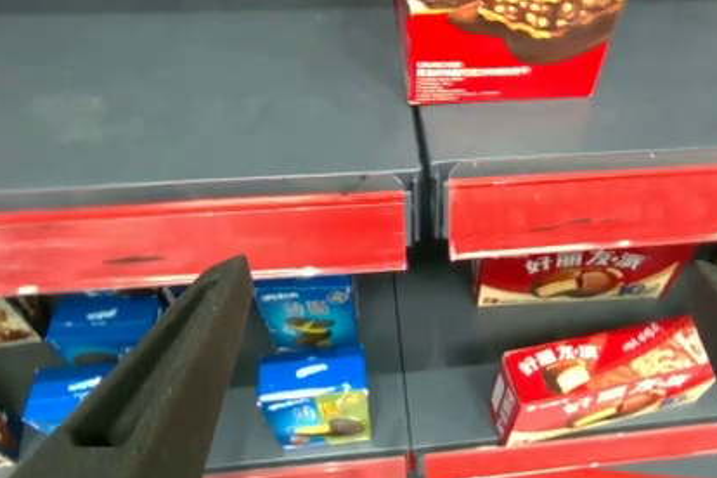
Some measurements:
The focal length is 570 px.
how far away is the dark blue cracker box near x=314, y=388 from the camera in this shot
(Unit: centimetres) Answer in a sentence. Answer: I'd estimate 53.2 cm.
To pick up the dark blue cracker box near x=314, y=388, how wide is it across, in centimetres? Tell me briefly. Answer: Close to 10.2 cm.
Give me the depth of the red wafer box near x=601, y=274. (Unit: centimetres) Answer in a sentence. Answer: It's 71.7 cm away.
